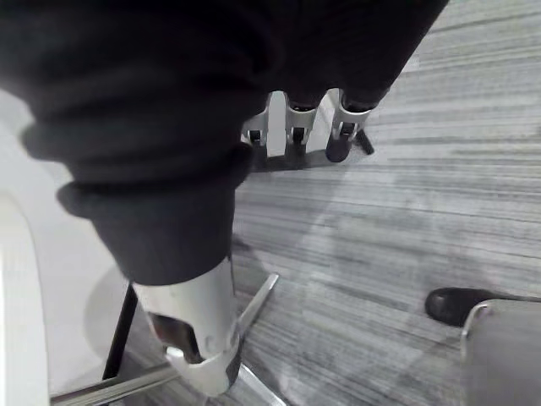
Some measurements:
what is distance of the spot at (504, 271) to the camera
[meters] Number only.
=> 0.436
Which one is more in the foreground, the spot at (290, 331) or the spot at (470, 286)?
=> spot at (470, 286)
If I'm looking through this camera, how far away is the spot at (234, 357) (meters)? Number only.
=> 0.079
Depth reading at the spot at (264, 337) (meters)? Number only.
=> 0.617
depth of the spot at (531, 123)
[meters] Number only.
=> 0.461
Give the depth of the spot at (339, 326) relative to the camera. [meters] Number only.
=> 0.542
